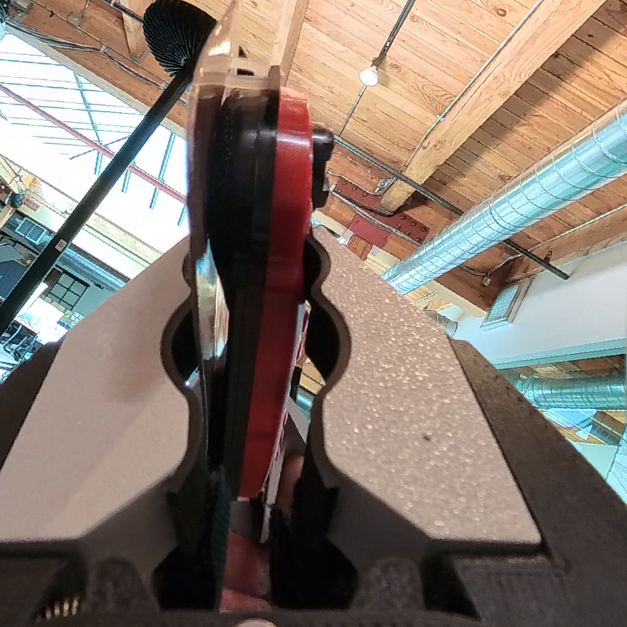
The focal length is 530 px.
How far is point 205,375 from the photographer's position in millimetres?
115

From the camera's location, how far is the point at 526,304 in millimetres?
4120

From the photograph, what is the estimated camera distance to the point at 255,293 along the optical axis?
113 mm

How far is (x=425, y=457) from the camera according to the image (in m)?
0.076

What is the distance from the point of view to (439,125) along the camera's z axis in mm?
3431

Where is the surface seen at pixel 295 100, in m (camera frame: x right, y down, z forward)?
(-0.005, -0.046, 0.111)

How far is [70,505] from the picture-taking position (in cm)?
6.5

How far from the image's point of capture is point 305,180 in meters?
0.106

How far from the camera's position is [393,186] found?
421.4 centimetres

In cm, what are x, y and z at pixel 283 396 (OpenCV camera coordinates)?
(-0.8, 1.9, 12.7)

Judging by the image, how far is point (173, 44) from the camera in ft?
5.118

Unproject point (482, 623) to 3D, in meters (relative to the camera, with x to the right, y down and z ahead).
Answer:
(0.017, 0.031, 0.058)
